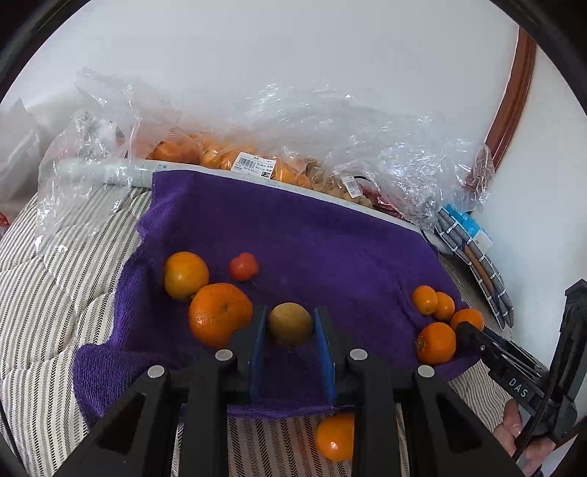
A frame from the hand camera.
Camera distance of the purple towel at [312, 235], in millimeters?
approximately 251 millimeters
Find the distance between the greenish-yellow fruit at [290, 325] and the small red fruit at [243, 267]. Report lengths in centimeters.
approximately 7.0 centimeters
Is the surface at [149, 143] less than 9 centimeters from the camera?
no
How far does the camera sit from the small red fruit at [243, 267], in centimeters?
approximately 16.5 centimeters
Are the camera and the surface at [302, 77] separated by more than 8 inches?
yes
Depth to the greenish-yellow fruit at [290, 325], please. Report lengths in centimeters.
approximately 11.1 centimeters
